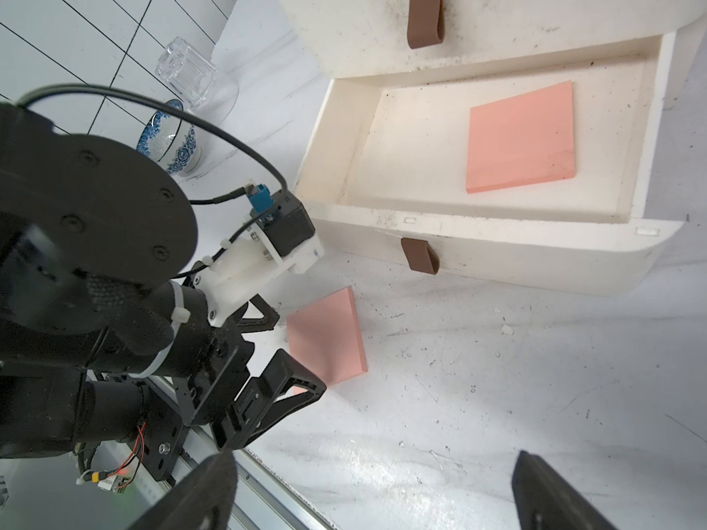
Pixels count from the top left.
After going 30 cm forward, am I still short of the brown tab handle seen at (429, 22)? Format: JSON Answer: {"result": false}
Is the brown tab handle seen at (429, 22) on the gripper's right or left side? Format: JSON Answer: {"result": "right"}
